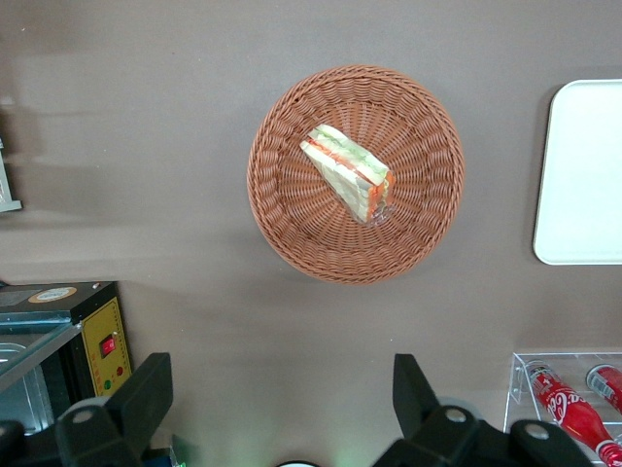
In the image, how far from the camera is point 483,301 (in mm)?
604

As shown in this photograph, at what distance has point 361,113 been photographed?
53.4cm

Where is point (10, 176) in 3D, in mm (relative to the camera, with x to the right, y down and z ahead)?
(-469, -96, 579)

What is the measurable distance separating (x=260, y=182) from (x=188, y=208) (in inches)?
5.41

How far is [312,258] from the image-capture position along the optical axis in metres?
0.555

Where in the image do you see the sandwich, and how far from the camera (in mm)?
(348, 174), 454 mm

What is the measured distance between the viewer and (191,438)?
0.681m

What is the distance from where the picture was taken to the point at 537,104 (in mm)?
534

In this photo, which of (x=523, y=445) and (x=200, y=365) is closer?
(x=523, y=445)

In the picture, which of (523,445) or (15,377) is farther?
(15,377)

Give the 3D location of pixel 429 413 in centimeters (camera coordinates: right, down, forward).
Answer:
(3.4, 5.2, 11.1)

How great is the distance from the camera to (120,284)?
615 mm

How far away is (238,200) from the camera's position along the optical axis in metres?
0.578

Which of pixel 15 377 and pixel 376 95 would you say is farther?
pixel 376 95

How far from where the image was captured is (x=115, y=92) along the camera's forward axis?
546 millimetres

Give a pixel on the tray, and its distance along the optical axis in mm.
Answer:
(587, 175), 551 mm

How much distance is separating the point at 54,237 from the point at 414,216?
0.566m

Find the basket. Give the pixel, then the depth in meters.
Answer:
[292,224], 0.565 meters

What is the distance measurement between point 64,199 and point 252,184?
0.314 m

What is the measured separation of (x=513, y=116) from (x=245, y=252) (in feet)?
1.462
